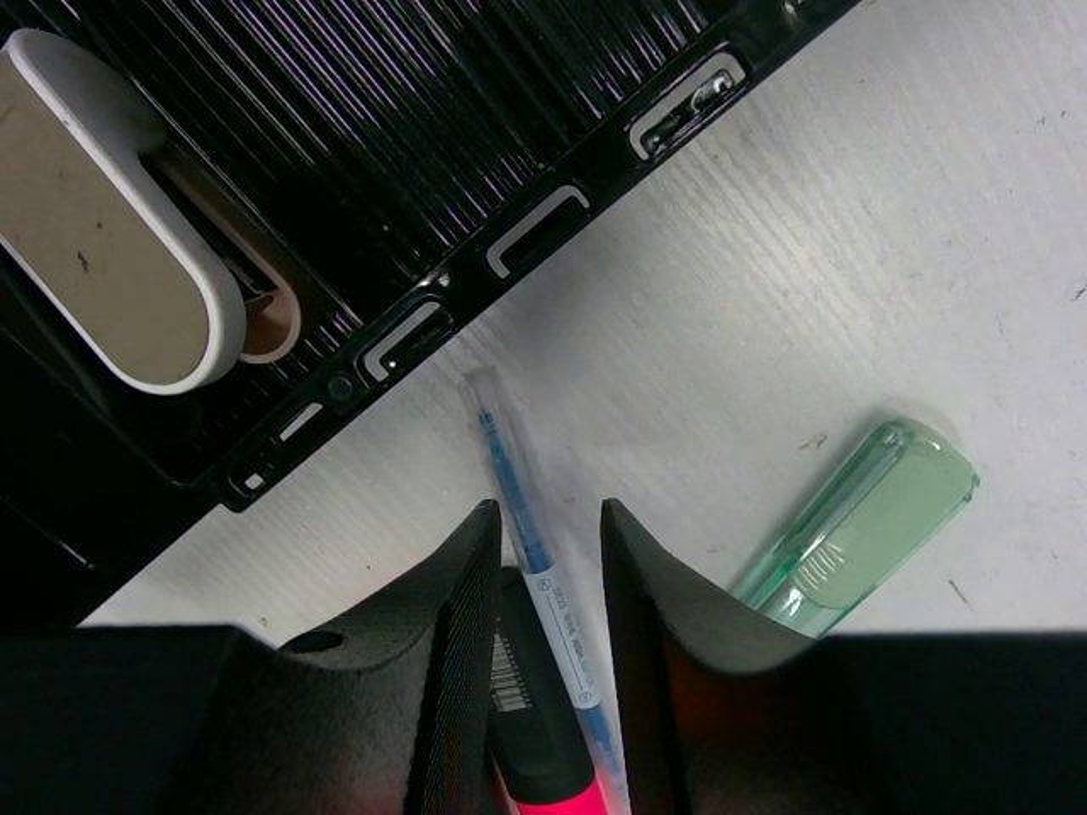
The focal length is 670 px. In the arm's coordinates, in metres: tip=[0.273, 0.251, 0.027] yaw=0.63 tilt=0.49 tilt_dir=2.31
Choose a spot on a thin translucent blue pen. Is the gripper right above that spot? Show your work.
Thin translucent blue pen: pixel (512, 474)
Where the gripper would land: (556, 458)
Error right in the image ≈ -0.011 m
Error up in the image ≈ -0.003 m
Image right, in the arm's axes = (cos(yaw), sin(yaw)) = (cos(0.63), sin(0.63)) = (0.808, 0.589)
Image up, in the arm's axes = (-sin(yaw), cos(yaw)) = (-0.589, 0.808)
Move = error right × image right + error up × image up = -0.011 × (0.808, 0.589) + (-0.003) × (-0.589, 0.808) = (-0.007, -0.009) m
Target = tip + move = (0.273, 0.251) + (-0.007, -0.009) = (0.266, 0.242) m
Distance to move = √((-0.007)² + (-0.009)²) = 0.011 m
Lined up (within 0.02 m)? 0.011 < 0.02, so yes
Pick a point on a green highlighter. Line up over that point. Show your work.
Green highlighter: pixel (904, 484)
Where the gripper would land: (556, 458)
Error right in the image ≈ 0.082 m
Error up in the image ≈ 0.001 m
Image right, in the arm's axes = (cos(yaw), sin(yaw)) = (cos(0.63), sin(0.63)) = (0.808, 0.589)
Image up, in the arm's axes = (-sin(yaw), cos(yaw)) = (-0.589, 0.808)
Move = error right × image right + error up × image up = 0.082 × (0.808, 0.589) + 0.001 × (-0.589, 0.808) = (0.066, 0.049) m
Target = tip + move = (0.273, 0.251) + (0.066, 0.049) = (0.339, 0.300) m
Distance to move = √(0.066² + 0.049²) = 0.082 m
Lined up already (within 0.02 m)? 0.082 ≥ 0.02, so no
